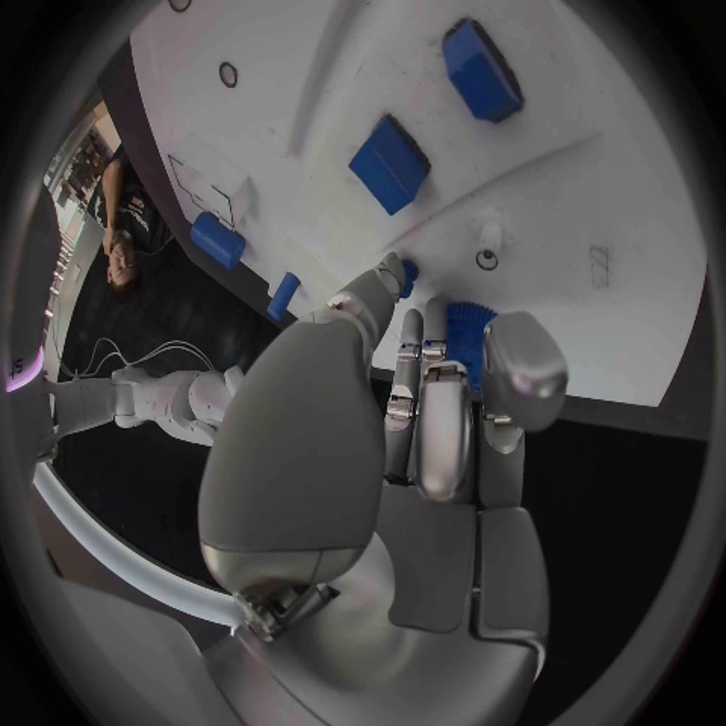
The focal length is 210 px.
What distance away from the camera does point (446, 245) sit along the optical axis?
8.7 cm

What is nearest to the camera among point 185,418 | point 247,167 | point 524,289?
point 524,289

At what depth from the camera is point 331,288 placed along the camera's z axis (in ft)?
0.583

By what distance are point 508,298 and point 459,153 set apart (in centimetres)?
6.5

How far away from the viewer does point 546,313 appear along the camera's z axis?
0.078m

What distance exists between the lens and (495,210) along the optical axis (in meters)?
0.060

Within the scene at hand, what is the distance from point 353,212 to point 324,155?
0.027 m

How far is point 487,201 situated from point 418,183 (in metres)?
0.029

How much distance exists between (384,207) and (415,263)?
0.052 metres

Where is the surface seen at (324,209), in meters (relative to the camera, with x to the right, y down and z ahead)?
(-0.022, -0.066, 0.097)

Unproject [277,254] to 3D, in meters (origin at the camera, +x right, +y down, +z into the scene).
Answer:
(-0.081, -0.081, 0.171)

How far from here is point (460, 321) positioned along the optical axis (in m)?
0.109

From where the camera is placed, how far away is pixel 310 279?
0.176 metres

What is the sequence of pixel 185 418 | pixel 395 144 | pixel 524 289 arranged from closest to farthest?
pixel 395 144 → pixel 524 289 → pixel 185 418

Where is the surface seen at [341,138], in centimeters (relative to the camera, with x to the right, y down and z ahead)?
(-0.9, -6.9, 6.0)

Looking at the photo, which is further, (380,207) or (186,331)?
(186,331)

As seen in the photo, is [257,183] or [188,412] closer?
[257,183]

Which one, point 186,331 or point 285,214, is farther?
point 186,331

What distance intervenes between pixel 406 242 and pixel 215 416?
0.354 m

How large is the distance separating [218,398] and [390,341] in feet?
0.962

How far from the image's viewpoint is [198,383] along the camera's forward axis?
0.290 meters

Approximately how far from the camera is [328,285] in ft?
0.572

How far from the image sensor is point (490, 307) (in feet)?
0.331
